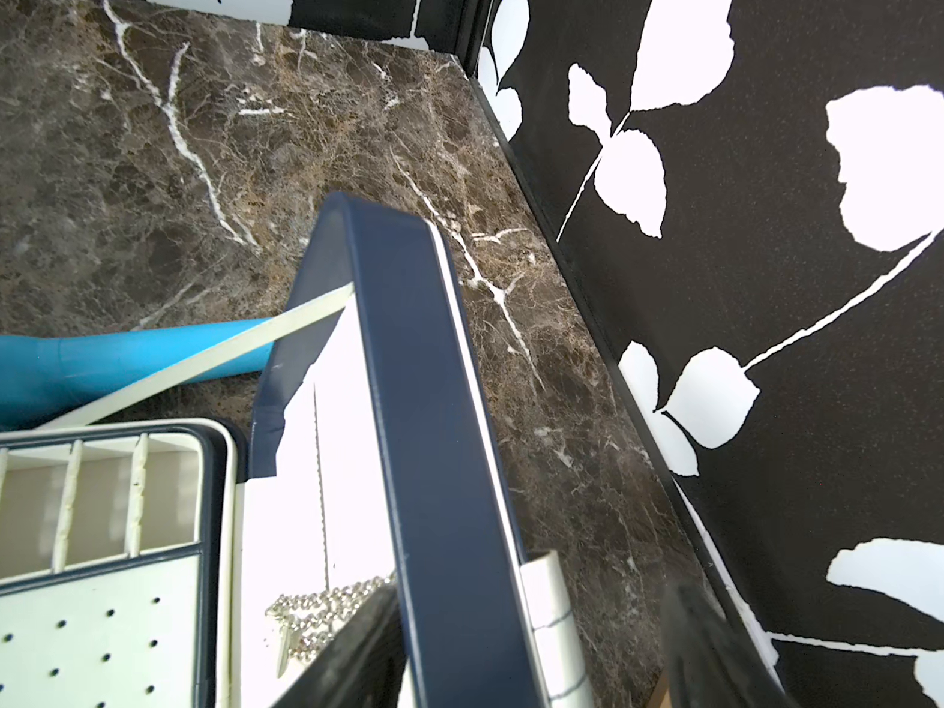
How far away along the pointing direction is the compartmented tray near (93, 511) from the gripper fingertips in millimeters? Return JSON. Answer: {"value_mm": 66}
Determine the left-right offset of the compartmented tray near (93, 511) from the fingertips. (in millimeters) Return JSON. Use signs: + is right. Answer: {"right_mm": -190}
